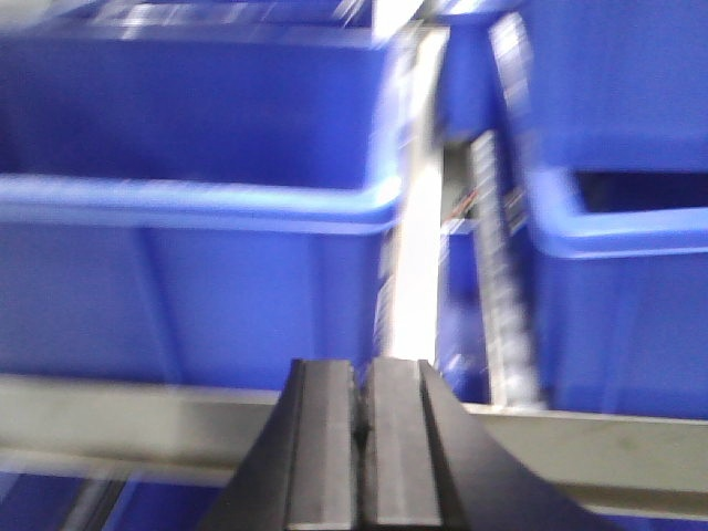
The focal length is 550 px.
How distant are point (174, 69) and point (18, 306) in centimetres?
32.2

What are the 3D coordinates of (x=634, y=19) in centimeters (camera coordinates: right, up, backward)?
(15.4, 12.5, -30.1)

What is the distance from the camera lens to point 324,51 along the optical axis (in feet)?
1.786

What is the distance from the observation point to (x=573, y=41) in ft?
1.032

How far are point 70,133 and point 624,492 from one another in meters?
0.633

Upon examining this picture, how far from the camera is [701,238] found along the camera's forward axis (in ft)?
0.889

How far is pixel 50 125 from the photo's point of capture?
616 mm

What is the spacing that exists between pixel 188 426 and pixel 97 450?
0.083m

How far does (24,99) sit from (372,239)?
0.501m

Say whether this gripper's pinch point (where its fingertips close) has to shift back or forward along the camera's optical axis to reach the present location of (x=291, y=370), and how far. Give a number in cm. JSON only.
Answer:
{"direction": "back", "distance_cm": 2.7}

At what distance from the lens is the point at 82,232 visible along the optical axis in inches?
12.02

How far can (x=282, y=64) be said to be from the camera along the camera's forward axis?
22.12 inches

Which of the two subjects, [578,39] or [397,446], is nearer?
[397,446]

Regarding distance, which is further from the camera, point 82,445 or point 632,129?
point 82,445

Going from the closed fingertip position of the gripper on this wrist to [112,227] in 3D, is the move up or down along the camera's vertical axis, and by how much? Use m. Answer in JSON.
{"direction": "up", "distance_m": 0.041}

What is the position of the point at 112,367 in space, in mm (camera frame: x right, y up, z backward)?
(-164, -82, -375)

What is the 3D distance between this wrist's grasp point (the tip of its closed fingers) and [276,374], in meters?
0.248

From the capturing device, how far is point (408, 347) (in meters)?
0.391

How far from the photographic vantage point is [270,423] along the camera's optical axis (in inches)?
3.15

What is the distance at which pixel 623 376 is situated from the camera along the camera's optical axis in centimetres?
33.5

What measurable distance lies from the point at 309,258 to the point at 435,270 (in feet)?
0.607

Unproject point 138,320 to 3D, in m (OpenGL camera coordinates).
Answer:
(-0.132, -0.045, -0.340)

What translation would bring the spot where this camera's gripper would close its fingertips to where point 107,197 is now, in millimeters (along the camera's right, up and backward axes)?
(-131, 57, -174)

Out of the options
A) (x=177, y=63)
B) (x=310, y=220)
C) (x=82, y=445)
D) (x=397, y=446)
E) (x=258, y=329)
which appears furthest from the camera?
(x=177, y=63)

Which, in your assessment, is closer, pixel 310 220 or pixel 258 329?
pixel 310 220

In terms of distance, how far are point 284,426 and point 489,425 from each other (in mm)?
287

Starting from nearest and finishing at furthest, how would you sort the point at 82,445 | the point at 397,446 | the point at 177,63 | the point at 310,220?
1. the point at 397,446
2. the point at 310,220
3. the point at 82,445
4. the point at 177,63
